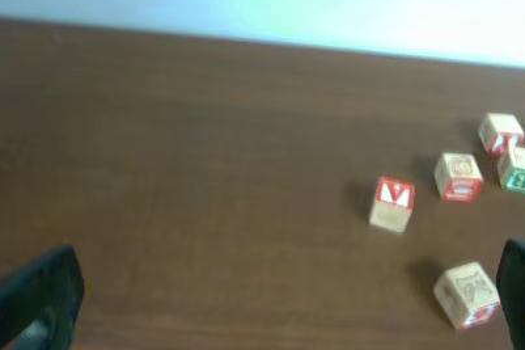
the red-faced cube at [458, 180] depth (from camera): 38.0cm
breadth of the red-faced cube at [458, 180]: 4.1cm
